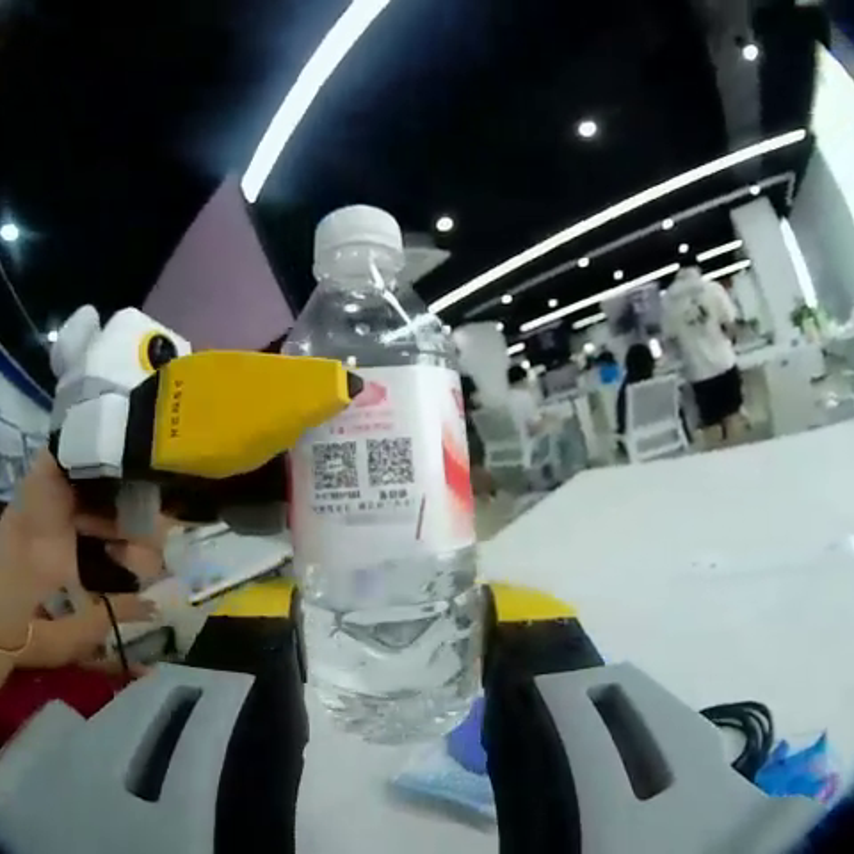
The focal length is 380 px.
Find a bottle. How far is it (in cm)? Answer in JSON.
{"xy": [381, 516], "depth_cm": 8.5}
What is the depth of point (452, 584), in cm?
8.5
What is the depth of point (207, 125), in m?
1.492
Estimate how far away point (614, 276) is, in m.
4.585
